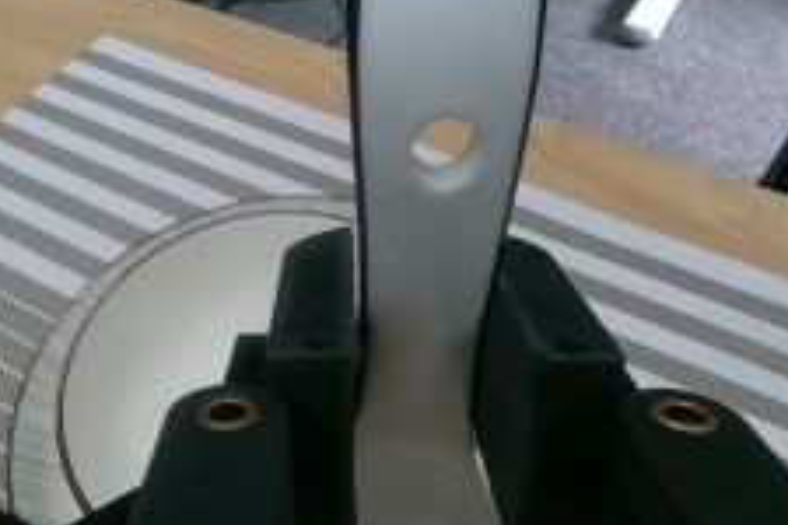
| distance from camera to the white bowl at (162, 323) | 23.6cm |
